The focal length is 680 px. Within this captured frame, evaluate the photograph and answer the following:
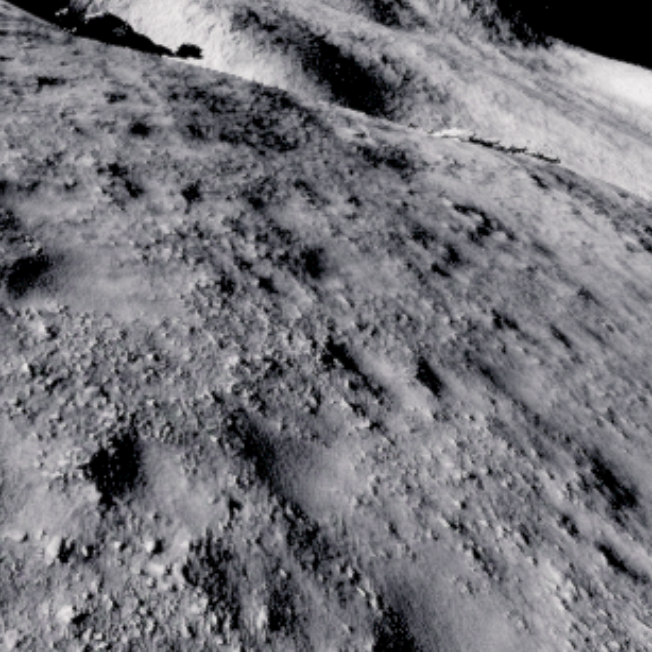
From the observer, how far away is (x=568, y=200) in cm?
2448

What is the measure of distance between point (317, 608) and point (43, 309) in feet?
9.86

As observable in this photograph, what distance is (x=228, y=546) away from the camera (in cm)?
390

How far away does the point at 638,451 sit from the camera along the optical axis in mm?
8275

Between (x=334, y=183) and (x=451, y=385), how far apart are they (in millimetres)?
6555

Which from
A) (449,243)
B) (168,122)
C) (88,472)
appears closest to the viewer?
(88,472)

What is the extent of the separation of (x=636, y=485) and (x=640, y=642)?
254 cm

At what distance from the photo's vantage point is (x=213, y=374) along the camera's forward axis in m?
5.49

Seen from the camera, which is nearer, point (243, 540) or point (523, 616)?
point (243, 540)

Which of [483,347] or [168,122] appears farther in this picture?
[168,122]

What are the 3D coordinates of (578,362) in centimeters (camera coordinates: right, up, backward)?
(338, -46, -1009)

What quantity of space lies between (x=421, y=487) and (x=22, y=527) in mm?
3215

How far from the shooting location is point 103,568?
3.32 meters

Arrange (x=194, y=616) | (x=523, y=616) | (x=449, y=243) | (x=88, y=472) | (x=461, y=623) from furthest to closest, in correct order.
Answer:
1. (x=449, y=243)
2. (x=523, y=616)
3. (x=461, y=623)
4. (x=88, y=472)
5. (x=194, y=616)

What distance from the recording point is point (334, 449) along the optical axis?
5.43 meters

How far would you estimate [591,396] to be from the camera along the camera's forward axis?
915 centimetres

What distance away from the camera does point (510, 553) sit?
5.35 meters

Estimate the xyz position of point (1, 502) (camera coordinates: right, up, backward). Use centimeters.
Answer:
(-167, -90, -331)

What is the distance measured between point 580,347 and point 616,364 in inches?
21.9

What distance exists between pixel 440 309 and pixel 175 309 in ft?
14.4

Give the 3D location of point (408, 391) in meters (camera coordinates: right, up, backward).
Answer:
(0.75, -0.62, -6.90)

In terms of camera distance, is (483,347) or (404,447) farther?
(483,347)

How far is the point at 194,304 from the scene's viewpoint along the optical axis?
6.47 meters
